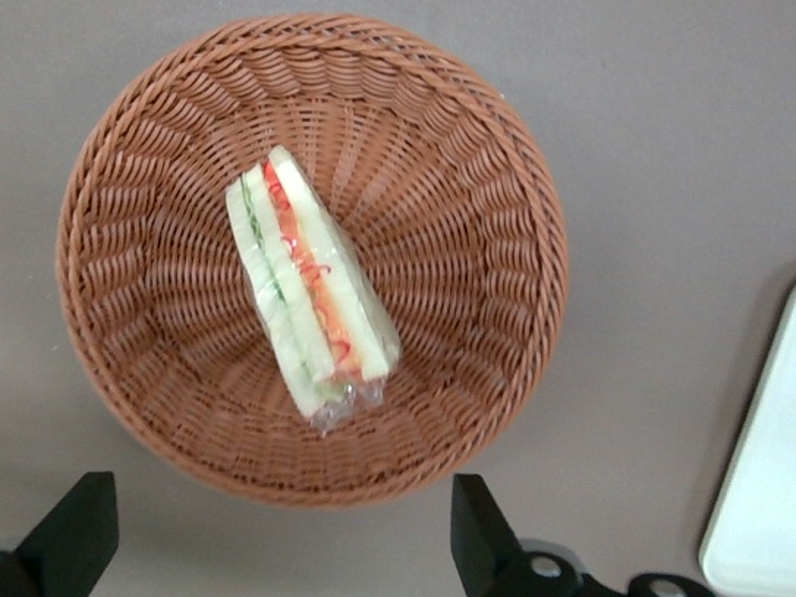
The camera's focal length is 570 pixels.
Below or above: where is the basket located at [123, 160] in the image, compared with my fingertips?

above

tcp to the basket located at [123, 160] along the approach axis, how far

17.4 cm

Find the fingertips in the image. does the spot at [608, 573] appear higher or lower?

lower

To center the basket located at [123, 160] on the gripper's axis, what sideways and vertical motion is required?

10.3 cm left, then 10.3 cm up

